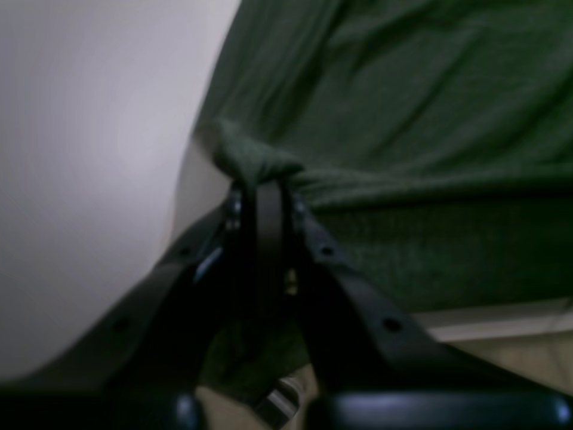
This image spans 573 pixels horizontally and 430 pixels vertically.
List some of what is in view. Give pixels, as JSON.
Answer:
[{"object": "t-shirt", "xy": [409, 119]}]

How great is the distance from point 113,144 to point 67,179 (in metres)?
0.041

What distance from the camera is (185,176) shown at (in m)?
0.225

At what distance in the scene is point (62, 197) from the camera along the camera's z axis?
219 millimetres

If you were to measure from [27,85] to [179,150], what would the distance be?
0.415 ft

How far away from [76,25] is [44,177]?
0.119 meters

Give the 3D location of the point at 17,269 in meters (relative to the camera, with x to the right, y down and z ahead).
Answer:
(-0.189, 0.038, 0.211)

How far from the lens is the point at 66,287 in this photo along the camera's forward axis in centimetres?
21.3

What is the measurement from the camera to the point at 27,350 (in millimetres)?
205

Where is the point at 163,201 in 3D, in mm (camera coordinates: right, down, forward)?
(-88, -10, 225)

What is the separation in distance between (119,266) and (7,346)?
0.093 meters

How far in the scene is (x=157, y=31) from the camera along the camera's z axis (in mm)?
239

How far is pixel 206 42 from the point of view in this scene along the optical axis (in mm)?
241

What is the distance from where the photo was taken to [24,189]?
8.57 inches

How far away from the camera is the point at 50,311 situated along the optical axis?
21.0 cm
